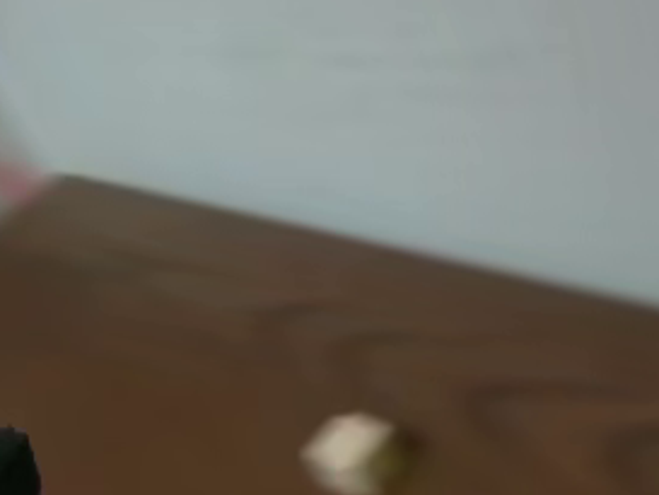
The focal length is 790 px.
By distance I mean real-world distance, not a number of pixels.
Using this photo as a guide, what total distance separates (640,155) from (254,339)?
31.5cm

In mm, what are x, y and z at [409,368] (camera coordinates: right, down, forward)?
(53, 78, 514)

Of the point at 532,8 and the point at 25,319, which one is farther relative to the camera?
the point at 25,319

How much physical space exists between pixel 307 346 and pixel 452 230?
5.36 inches

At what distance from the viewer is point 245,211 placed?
0.776 metres

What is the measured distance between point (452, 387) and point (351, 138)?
21.4 centimetres

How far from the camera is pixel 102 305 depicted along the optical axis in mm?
726

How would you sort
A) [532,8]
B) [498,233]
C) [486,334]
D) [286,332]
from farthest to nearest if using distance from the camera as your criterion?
[286,332], [498,233], [486,334], [532,8]

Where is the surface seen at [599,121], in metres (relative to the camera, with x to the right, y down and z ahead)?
(0.156, -0.072, 0.434)

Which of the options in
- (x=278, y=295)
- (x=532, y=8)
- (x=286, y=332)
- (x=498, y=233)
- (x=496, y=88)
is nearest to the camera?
(x=532, y=8)

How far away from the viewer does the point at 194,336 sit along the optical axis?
0.634m

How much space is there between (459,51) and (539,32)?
61 mm

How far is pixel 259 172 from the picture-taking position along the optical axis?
723 mm

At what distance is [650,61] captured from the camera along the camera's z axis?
0.389m

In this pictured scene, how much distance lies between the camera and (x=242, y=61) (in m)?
0.640

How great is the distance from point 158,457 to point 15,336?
268 mm

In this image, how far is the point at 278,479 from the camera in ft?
1.579

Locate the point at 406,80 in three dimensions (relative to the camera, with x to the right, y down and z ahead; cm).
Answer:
(5.3, -11.3, 52.2)

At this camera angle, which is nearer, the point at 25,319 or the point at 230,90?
the point at 230,90

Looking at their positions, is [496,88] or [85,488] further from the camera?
[85,488]

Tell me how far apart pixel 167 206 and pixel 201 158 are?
9.7 centimetres

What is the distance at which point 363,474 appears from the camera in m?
0.432

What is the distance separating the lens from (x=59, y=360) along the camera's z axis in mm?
682
